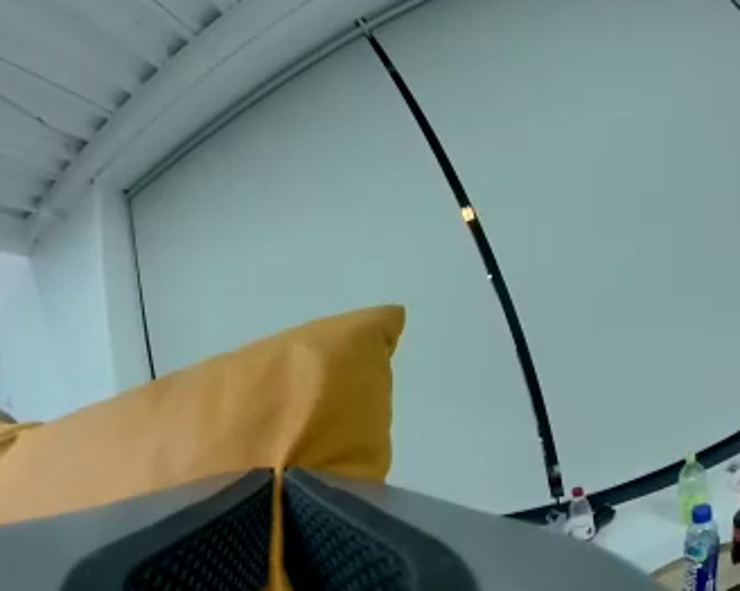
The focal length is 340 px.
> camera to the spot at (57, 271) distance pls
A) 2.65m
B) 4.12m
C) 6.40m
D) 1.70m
D) 1.70m
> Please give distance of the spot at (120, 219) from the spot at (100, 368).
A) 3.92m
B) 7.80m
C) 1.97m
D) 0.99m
D) 0.99m
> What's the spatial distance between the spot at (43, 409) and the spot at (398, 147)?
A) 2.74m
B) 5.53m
A) 2.74m
